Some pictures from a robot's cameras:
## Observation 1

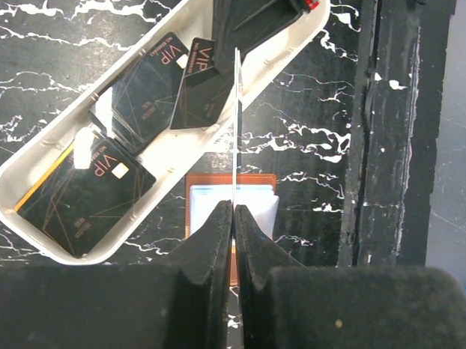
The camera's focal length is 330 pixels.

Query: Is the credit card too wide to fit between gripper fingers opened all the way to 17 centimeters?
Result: No.
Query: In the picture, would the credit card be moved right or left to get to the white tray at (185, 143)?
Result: right
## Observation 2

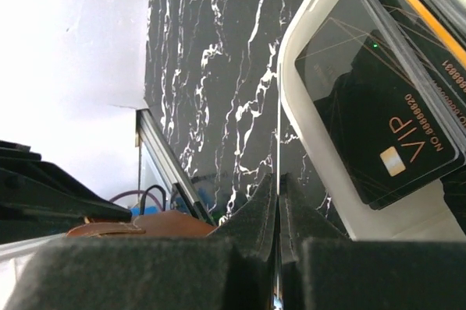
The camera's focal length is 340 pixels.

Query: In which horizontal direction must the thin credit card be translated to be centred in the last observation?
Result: left
